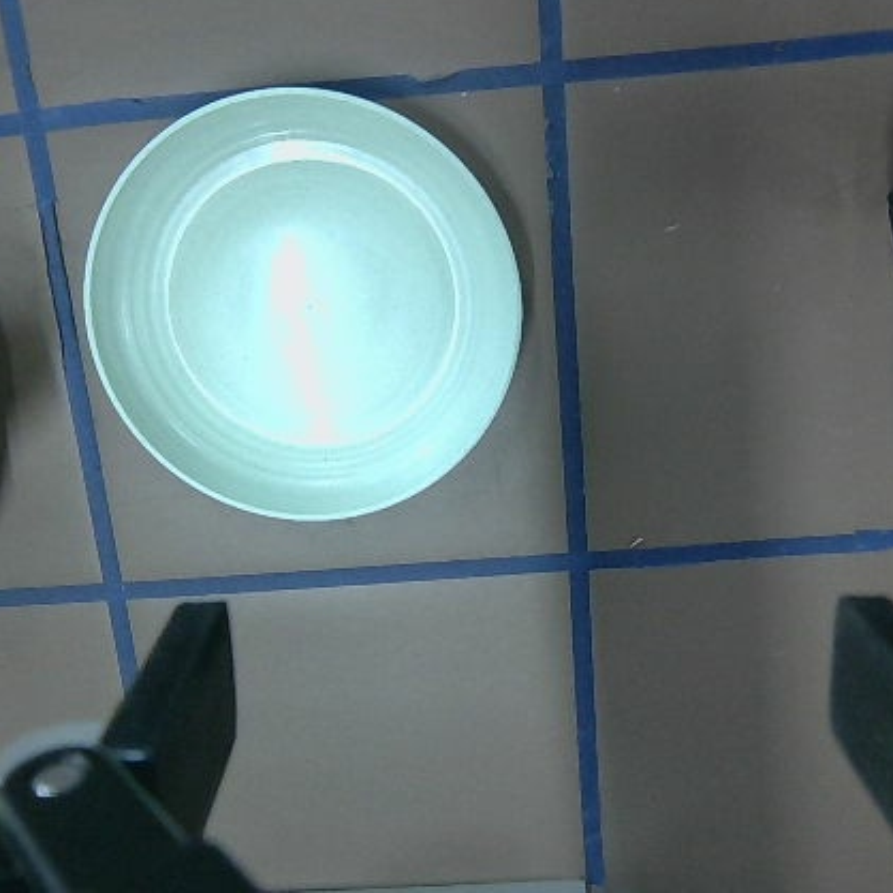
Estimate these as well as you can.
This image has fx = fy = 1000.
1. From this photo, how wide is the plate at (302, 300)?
Approximately 7.7 inches.
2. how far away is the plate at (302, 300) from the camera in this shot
Approximately 18.3 inches.
